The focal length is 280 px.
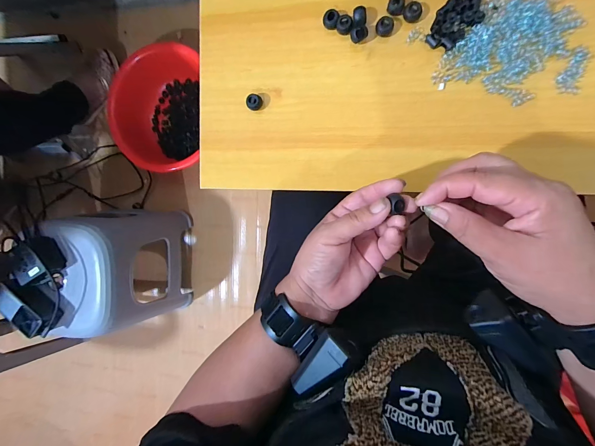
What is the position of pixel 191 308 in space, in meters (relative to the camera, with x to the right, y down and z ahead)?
(-0.348, 0.281, 0.927)

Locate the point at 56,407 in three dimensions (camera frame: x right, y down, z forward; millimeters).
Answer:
(-984, 756, 1154)

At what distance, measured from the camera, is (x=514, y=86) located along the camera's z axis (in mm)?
278

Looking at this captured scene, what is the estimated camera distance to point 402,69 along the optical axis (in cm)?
29.7

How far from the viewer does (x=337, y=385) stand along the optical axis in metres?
0.217

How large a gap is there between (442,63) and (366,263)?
0.218 meters

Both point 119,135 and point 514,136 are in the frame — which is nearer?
point 514,136

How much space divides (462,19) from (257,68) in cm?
21.3

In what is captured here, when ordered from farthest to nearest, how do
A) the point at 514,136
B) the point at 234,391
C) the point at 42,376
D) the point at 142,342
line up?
the point at 42,376
the point at 142,342
the point at 514,136
the point at 234,391

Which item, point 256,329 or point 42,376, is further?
point 42,376

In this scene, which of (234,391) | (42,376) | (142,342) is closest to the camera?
(234,391)

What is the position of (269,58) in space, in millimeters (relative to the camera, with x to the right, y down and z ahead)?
(-32, -186, 319)

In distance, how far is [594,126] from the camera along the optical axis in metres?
0.268

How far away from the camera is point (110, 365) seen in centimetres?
94.5

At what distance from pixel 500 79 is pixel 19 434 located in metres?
1.795

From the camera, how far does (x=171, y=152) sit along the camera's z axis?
3.061 feet

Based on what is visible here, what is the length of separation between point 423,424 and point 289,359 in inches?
4.48

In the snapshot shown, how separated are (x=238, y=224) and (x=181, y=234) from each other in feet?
0.602

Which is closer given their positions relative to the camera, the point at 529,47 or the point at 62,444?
the point at 529,47

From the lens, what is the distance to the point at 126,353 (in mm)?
933

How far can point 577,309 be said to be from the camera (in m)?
0.162

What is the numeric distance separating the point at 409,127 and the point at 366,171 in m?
0.063

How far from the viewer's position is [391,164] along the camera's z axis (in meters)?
0.304
